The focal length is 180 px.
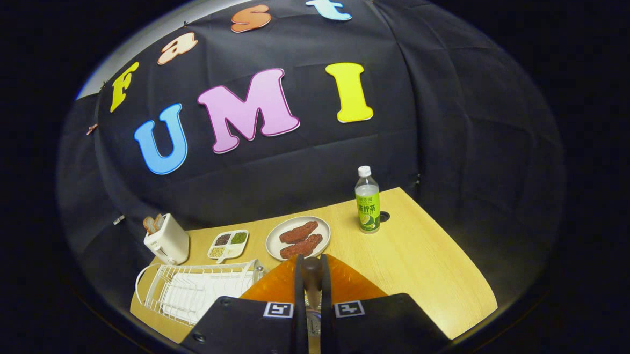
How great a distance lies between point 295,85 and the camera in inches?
22.70

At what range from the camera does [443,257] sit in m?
0.279

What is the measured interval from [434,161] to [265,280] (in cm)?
86.7

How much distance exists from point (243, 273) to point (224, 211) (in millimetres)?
400

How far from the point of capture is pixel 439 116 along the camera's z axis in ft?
1.901

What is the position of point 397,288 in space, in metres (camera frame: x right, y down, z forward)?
(0.172, 0.260, 0.259)

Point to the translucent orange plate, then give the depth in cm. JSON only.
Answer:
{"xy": [277, 285], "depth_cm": 8.7}

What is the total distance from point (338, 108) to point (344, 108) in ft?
0.074

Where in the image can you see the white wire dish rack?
(196, 293)

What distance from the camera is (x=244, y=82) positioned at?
1.759 feet

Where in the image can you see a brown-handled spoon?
[311,278]

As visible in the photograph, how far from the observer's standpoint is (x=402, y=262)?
321 millimetres

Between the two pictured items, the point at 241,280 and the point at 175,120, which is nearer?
the point at 241,280

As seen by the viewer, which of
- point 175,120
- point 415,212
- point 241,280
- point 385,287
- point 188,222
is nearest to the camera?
point 385,287

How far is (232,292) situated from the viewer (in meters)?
0.323

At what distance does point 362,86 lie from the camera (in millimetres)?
615

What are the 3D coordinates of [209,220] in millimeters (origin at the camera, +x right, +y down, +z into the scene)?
(-498, 227, 696)

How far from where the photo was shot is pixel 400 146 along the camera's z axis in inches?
29.13

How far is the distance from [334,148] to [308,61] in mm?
427

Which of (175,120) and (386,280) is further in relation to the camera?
(175,120)
